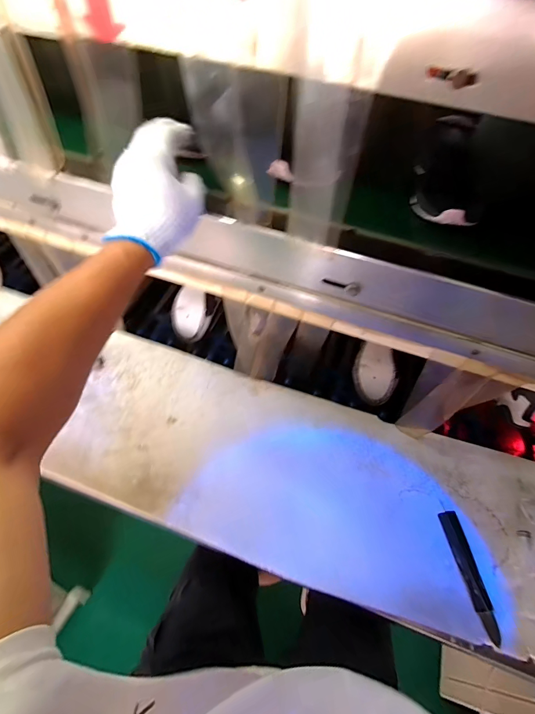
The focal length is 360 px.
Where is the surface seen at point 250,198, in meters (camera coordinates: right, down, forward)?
(-0.022, -0.208, 0.472)

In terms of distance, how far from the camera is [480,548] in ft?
1.82

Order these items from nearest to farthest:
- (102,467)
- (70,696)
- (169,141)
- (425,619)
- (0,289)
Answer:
1. (70,696)
2. (169,141)
3. (425,619)
4. (102,467)
5. (0,289)

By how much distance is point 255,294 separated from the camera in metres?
0.54

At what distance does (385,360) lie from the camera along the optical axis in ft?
2.39

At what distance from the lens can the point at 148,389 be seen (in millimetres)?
680

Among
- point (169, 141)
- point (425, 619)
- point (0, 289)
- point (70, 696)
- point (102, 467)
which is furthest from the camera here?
point (0, 289)

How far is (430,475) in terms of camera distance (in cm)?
60.9

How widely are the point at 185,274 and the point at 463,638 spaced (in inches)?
25.69

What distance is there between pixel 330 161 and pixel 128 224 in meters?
0.22

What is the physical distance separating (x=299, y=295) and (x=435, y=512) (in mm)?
410

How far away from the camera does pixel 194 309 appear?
31.39 inches

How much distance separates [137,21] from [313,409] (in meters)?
0.60

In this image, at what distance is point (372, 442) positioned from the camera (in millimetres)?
640

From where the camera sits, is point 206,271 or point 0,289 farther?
point 0,289

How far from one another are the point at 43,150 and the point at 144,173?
21.3cm

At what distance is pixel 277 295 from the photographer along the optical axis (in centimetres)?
53.2

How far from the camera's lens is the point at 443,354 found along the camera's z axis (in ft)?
1.65

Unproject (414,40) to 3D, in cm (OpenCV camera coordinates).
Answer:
(13.5, -29.1, 32.9)

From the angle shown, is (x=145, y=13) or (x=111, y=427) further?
(x=111, y=427)

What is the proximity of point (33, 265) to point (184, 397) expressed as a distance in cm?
39.4

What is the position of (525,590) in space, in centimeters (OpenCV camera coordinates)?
(36.9, 33.4, 51.3)

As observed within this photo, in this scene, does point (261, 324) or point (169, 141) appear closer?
point (169, 141)
